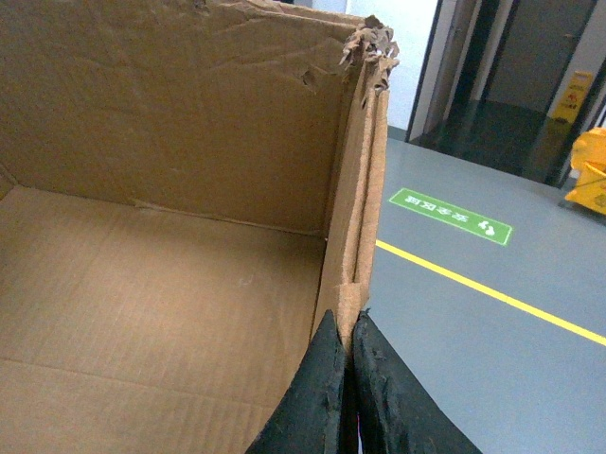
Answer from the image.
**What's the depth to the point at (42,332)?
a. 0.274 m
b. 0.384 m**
a

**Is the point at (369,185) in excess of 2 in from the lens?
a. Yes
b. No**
a

